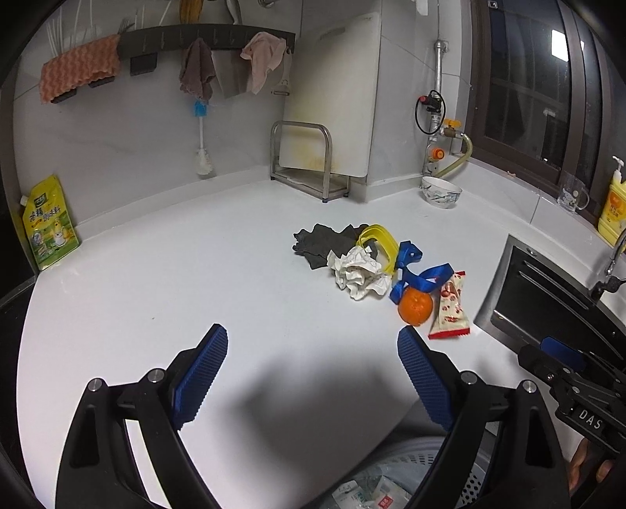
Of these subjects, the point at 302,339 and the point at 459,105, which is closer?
the point at 302,339

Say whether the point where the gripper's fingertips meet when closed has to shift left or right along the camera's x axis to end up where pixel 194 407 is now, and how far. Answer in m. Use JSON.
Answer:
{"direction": "left", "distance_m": 0.042}

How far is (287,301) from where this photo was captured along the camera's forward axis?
272 mm

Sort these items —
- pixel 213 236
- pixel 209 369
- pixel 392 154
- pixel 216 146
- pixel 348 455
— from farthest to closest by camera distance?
pixel 392 154, pixel 216 146, pixel 213 236, pixel 348 455, pixel 209 369

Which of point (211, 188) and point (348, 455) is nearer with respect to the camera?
point (348, 455)

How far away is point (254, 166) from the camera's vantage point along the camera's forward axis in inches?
23.44

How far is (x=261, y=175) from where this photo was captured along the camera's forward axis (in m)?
0.620

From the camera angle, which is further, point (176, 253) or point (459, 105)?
point (459, 105)

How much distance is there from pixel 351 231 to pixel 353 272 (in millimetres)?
124

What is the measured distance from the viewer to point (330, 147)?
0.442 metres

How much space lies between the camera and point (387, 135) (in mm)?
490

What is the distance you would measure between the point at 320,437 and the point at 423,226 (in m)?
0.440

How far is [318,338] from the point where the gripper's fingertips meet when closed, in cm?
11.0

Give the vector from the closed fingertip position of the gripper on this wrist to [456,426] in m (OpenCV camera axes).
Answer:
(0.040, 0.011, -0.084)

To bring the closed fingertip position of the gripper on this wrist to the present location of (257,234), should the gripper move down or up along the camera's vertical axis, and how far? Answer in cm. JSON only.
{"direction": "up", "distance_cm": 8.3}

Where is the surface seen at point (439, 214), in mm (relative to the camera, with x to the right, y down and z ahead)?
(314, -119, 528)

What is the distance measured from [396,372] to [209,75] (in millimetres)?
543

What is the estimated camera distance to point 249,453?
13.4 cm

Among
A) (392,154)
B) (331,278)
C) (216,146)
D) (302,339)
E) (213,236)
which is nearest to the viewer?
(302,339)

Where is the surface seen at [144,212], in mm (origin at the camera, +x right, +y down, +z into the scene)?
(-386, -115, 443)

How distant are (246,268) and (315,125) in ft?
1.075

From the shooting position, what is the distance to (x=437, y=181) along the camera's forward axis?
593 millimetres

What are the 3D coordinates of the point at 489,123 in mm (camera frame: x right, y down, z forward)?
(616, -489, 561)

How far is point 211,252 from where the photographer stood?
34.2 cm

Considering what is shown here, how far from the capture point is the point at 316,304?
0.892ft

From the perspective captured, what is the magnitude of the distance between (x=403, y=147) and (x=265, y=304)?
1.785ft

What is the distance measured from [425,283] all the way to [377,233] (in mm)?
114
